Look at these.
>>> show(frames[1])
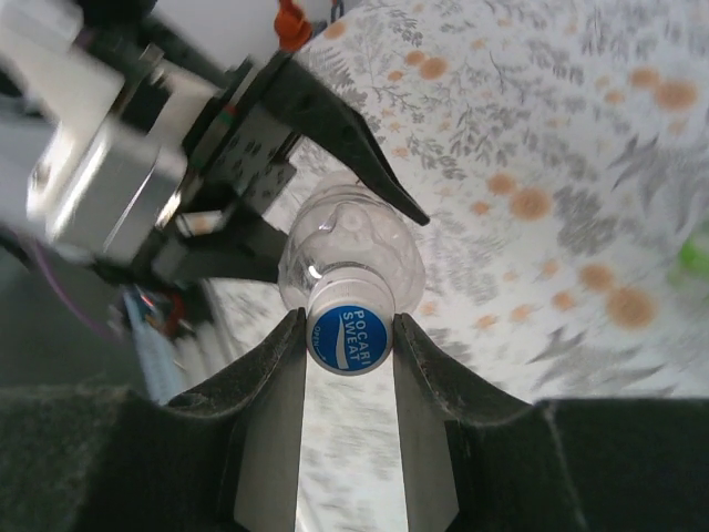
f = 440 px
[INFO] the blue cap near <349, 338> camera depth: 11.5 cm
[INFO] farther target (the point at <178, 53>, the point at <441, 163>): The point at <441, 163>
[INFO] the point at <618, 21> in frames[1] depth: 53.6 cm
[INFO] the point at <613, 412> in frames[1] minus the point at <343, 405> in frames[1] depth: -5.7 cm
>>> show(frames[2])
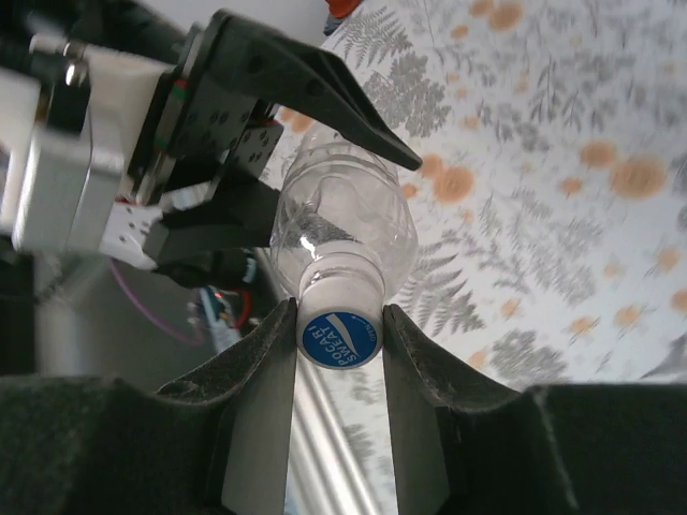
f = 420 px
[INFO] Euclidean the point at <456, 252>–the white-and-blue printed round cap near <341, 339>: 33.8 cm
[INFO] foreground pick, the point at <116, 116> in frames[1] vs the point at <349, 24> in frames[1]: The point at <116, 116> in frames[1]
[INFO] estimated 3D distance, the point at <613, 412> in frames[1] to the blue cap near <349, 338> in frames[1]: 8.4 cm
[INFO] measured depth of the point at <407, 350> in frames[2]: 9.8 cm
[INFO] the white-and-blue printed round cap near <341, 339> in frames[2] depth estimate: 13.6 cm
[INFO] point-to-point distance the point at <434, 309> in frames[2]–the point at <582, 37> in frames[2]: 33.1 cm
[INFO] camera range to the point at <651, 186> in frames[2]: 37.1 cm
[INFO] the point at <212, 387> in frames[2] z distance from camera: 7.3 cm
